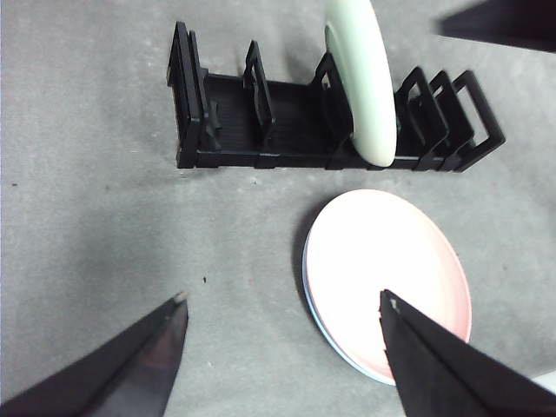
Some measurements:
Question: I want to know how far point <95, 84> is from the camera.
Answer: 16.0 inches

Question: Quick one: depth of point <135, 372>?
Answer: 3.5 inches

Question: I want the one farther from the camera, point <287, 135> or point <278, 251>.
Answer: point <287, 135>

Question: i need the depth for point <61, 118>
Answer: 14.8 inches

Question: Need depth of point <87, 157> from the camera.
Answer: 14.6 inches

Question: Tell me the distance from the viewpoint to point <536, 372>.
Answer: 17.9 inches

